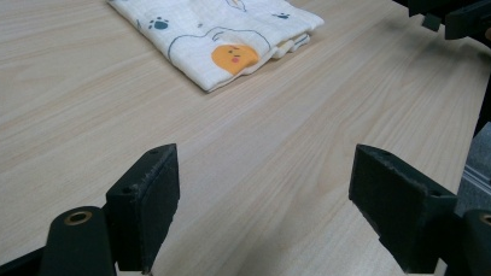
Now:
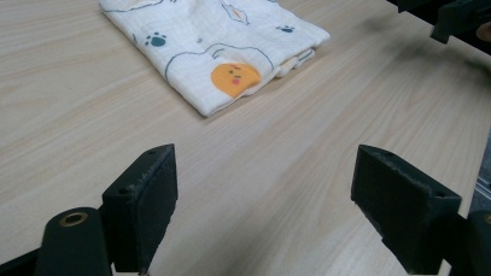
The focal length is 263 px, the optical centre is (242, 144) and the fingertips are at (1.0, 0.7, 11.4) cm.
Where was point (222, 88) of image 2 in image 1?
[222, 66]
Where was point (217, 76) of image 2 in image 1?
[218, 55]
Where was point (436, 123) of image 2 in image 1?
[428, 100]
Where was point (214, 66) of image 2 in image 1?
[214, 47]
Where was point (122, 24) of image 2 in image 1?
[126, 11]
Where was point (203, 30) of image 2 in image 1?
[203, 16]
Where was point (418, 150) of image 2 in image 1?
[410, 124]
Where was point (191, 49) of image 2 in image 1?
[192, 32]
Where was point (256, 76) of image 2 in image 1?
[254, 56]
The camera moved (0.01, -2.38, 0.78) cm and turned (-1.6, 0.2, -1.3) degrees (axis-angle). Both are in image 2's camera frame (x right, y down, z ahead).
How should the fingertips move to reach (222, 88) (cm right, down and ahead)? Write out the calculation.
Match in image 1: (222, 66)
Lens distortion: small
With the camera's turn undone = (222, 66) rotated by (1.6, -0.2, 1.3) degrees = (223, 57)
Shift in y = 57 − 88 = -31 px
Pixels from centre = 57 − 144 = -87 px
Depth = (focal length × move down − pixels from centre × move ahead) / shift = (263 × (-2.38) − (-87) × 0.78) / (-31) = (-625.94 − (-67.86)) / (-31) = -558.08 / (-31) = 18.0 cm
Right of the camera = (x − centre x) × depth / focal length = (222 − 242) × 18.0 / 263 = -1.4 cm
Down from the camera = (y − centre y) × depth / focal length = (88 − 144) × 18.0 / 263 = -3.8 cm
Offset = (right, down, depth) − fingertips = (-1.4, -3.8, 18.0) − (1.0, 0.7, 11.4) = (-2.4, -4.5, 6.6) cm
Would the fingertips close on that exact spot? no
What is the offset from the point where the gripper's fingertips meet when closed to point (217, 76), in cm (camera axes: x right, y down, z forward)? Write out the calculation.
Match in image 1: (218, 55)
Lens distortion: small
With the camera's turn undone = (218, 55) rotated by (1.6, -0.2, 1.3) degrees = (219, 46)
Shift in y = 46 − 76 = -30 px
Pixels from centre = 46 − 144 = -98 px
Depth = (focal length × move down − pixels from centre × move ahead) / shift = (263 × (-2.38) − (-98) × 0.78) / (-30) = (-625.94 − (-76.44)) / (-30) = -549.5 / (-30) = 18.3 cm
Right of the camera = (x − centre x) × depth / focal length = (217 − 242) × 18.3 / 263 = -1.7 cm
Down from the camera = (y − centre y) × depth / focal length = (76 − 144) × 18.3 / 263 = -4.7 cm
Offset = (right, down, depth) − fingertips = (-1.7, -4.7, 18.3) − (1.0, 0.7, 11.4) = (-2.7, -5.4, 6.9) cm
Would the fingertips close on that exact spot? no
